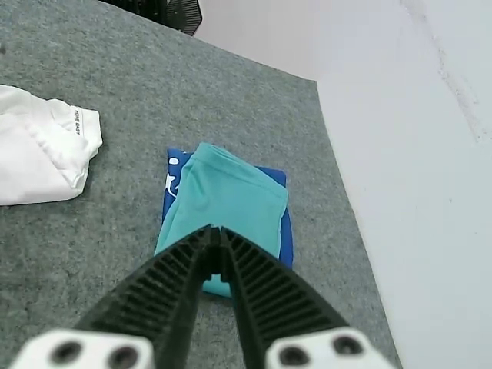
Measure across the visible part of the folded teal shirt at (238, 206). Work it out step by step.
Physical size ≈ 13.9 cm
Opposite edges: (176, 198), (283, 213)
Apparent size = √((283 - 176)² + (213 - 198)²) = 108 px
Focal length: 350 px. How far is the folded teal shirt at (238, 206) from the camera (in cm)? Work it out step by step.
Distance from the camera = focal length × physical size / apparent size = 350 × 13.9 / 108 = 45.0 cm
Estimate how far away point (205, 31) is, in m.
1.18
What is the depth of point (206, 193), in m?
0.40
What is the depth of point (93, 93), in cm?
42.9
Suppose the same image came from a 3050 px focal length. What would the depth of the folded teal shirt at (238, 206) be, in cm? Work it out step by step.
Distance from the camera = focal length × physical size / apparent size = 3050 × 13.9 / 108 = 392.5 cm
